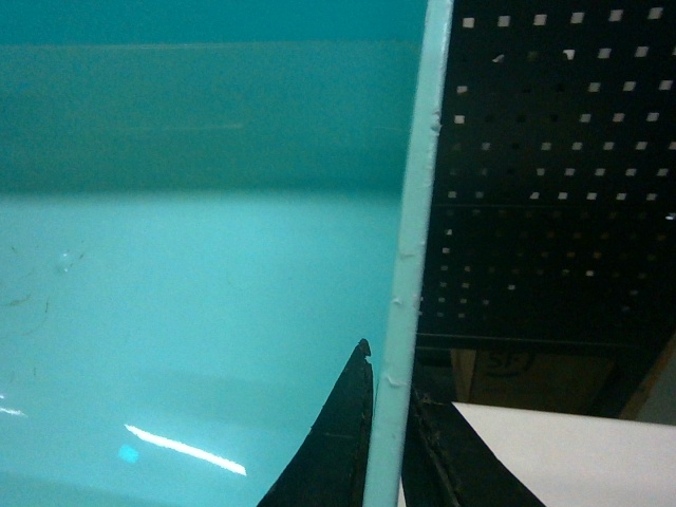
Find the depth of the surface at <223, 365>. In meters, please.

0.165 m

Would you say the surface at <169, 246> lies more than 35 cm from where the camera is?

no

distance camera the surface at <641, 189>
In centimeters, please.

56.6 cm

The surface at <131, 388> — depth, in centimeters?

16.7 cm

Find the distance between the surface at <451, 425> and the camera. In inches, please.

2.9 in

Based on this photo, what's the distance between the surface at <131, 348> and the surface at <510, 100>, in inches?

19.7 in

